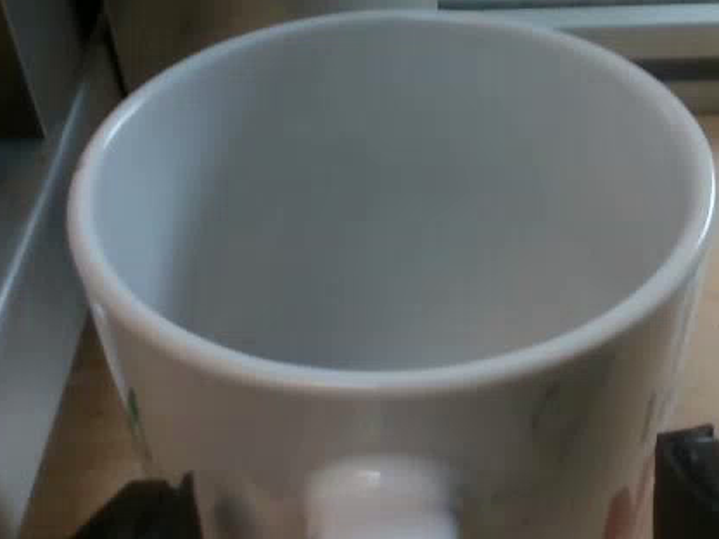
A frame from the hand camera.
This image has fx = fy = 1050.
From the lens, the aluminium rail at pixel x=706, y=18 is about 0.289 metres away.
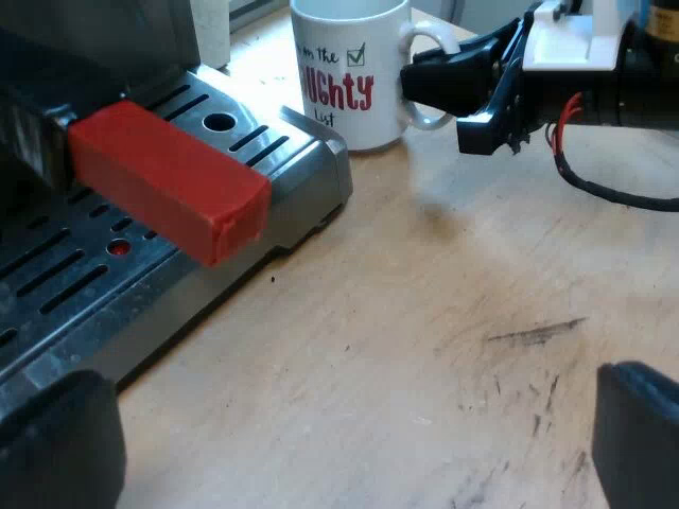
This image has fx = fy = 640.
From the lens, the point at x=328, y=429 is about 0.322 metres away.
